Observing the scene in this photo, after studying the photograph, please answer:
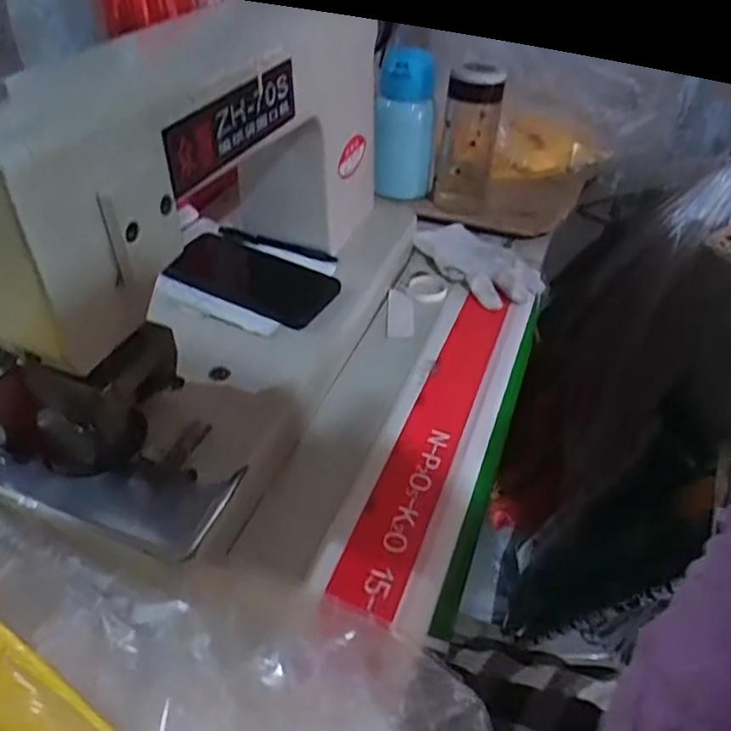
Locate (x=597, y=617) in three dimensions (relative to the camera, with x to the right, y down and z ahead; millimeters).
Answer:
(351, 382, 963)

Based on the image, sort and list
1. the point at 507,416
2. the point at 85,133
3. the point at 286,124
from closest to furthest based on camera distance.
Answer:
the point at 85,133, the point at 286,124, the point at 507,416

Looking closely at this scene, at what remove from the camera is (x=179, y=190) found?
0.403m

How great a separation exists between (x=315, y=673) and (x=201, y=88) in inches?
14.66

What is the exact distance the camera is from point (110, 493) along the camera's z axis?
1.462 feet

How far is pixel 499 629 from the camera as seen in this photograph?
117.2 cm

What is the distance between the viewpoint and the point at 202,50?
1.299ft

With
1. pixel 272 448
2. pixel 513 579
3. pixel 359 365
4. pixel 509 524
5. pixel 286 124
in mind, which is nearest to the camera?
pixel 272 448

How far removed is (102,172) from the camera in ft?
1.096

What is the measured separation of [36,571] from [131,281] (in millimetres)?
207

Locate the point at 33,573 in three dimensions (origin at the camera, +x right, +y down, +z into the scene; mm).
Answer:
(-219, 137, 418)

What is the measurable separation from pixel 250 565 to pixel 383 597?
3.83 inches

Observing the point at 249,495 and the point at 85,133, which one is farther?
the point at 249,495

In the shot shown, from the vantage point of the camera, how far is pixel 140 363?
1.485 ft

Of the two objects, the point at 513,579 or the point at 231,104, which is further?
the point at 513,579

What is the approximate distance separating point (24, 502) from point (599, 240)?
3.097ft

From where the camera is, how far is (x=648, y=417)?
109.9 cm

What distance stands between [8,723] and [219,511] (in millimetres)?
168

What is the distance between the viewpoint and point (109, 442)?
1.432ft

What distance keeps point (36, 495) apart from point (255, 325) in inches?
8.85

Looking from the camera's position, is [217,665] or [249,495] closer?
[217,665]

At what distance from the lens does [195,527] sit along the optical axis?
0.424m

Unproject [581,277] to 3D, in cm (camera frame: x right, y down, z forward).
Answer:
(34.2, -13.9, 100.4)
